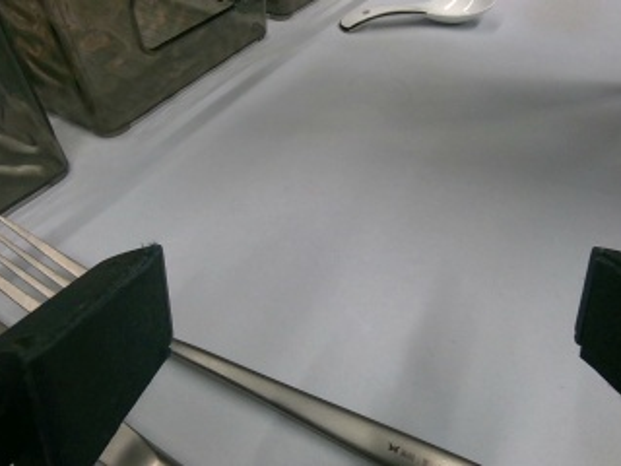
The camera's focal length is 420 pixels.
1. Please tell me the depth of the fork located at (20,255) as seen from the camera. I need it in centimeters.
Around 17.6 cm
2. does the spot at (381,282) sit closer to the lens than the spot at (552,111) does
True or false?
True
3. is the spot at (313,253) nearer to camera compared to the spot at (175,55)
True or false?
True
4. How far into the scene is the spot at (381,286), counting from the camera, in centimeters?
Around 17.4 cm
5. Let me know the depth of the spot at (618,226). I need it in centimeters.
Around 20.1 cm
